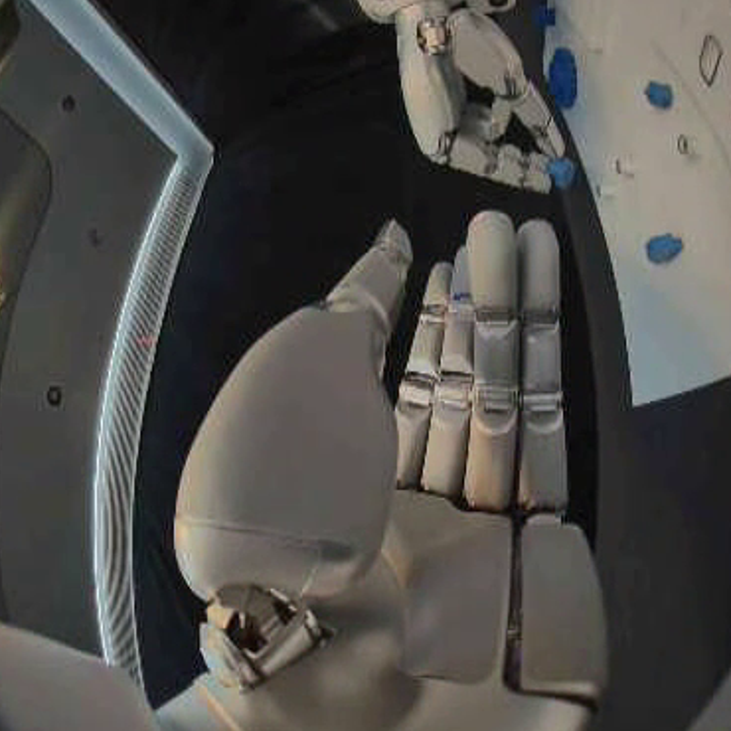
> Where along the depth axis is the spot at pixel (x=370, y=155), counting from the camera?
roughly 85.8 centimeters
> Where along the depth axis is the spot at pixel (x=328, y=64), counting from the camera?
roughly 99.8 centimeters
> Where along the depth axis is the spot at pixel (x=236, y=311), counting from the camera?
roughly 101.7 centimeters
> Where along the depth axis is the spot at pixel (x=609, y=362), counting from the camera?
roughly 21.5 centimeters
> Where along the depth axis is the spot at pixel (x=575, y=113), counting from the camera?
roughly 18.9 centimeters
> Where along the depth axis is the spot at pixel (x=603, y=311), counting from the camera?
roughly 22.0 centimeters
